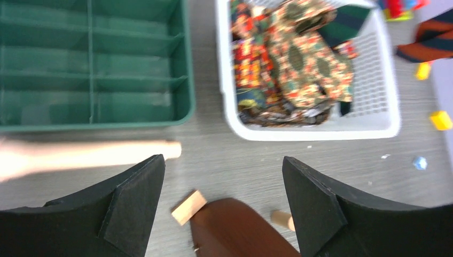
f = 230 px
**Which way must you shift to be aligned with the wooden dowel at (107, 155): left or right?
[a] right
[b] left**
[b] left

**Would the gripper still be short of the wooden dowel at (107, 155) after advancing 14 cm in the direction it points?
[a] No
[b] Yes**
[a] No

